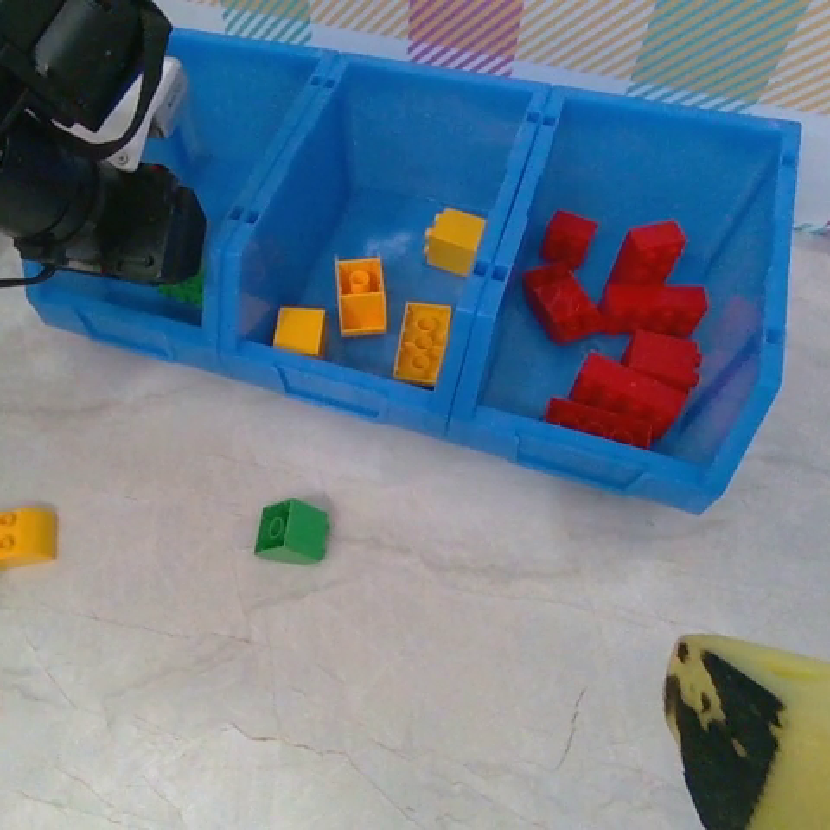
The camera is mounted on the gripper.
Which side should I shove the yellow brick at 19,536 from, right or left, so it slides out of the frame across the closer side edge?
right

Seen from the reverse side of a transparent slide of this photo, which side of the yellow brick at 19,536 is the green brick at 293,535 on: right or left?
left

